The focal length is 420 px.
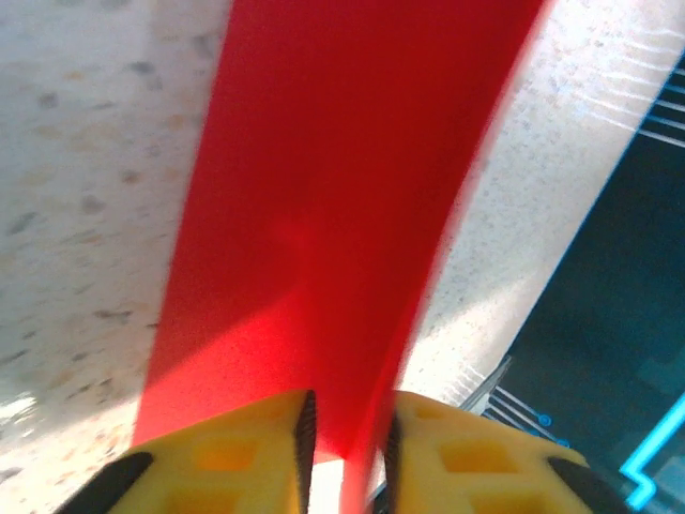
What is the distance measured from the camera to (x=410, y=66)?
93mm

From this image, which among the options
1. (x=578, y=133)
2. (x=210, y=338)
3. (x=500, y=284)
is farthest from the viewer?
(x=500, y=284)

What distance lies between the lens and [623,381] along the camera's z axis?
0.563m

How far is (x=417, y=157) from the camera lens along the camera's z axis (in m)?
0.106

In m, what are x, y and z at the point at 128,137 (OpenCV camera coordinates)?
(-0.032, -0.018, 0.062)

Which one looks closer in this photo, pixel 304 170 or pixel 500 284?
pixel 304 170

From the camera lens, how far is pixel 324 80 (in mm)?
80

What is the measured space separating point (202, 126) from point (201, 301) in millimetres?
36

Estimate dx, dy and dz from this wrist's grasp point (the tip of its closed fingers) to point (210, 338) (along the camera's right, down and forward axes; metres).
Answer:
(-0.031, -0.016, 0.000)

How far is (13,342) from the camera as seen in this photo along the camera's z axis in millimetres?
64

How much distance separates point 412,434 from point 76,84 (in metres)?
0.071

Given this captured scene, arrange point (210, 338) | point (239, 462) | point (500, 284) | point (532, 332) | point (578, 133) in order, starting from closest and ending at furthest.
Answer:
point (239, 462), point (210, 338), point (578, 133), point (500, 284), point (532, 332)

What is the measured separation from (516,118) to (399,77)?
10.3 cm

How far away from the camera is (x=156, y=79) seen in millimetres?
61

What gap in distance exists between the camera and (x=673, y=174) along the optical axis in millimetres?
496

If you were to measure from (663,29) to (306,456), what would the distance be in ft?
1.264

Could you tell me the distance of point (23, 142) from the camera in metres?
0.053

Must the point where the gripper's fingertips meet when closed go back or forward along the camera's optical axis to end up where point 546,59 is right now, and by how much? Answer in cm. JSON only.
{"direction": "forward", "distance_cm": 7.3}

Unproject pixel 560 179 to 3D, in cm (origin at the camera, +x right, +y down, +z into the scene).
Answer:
(15.5, -5.5, 29.4)

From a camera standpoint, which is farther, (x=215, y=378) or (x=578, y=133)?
(x=578, y=133)

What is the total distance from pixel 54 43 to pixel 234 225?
0.133 ft

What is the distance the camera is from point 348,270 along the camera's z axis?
110mm

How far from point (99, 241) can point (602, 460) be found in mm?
734

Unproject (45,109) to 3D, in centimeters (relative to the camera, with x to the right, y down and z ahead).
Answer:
(-3.8, -1.9, 5.3)

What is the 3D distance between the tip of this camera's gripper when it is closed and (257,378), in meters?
0.028

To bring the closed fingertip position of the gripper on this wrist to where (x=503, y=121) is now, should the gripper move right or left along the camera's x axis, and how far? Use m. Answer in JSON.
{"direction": "right", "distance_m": 0.063}

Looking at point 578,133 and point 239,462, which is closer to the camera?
point 239,462
